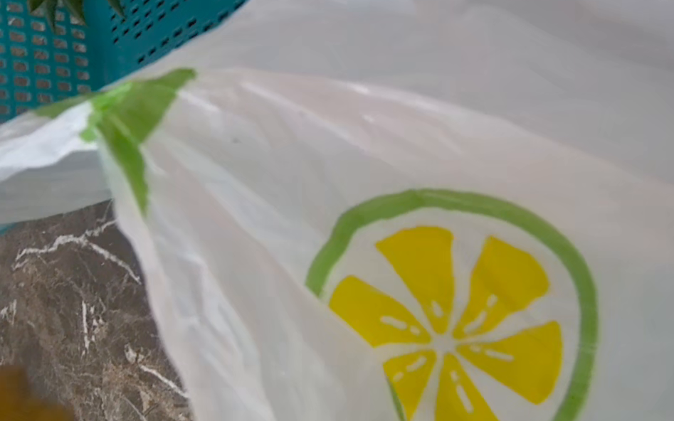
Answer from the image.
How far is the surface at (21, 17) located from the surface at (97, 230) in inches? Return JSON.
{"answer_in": 6.2}

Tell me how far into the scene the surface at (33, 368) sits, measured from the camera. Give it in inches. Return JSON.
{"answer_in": 18.8}

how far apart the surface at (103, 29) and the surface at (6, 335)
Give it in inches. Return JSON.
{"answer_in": 13.3}

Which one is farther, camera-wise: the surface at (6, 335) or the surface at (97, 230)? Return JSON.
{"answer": "surface at (6, 335)"}

